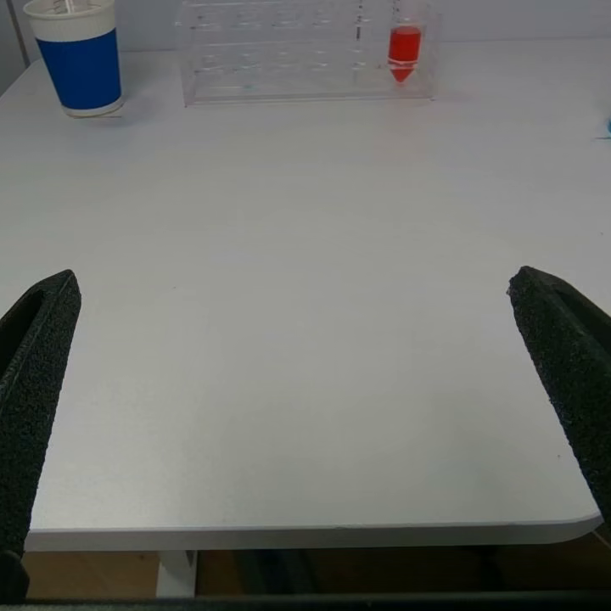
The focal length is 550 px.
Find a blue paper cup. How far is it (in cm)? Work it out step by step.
Pixel: (88, 79)
Opposite edges: (44, 59), (117, 54)
Size in pixels = √((117 - 44)² + (59 - 54)²) = 73 px
True size ≈ 6.5 cm
Depth = focal length · true size / size in pixels = 550 · 6.5 / 73 = 49.0 cm
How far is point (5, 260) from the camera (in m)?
0.352
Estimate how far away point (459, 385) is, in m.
0.263
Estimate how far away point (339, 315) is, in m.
0.302
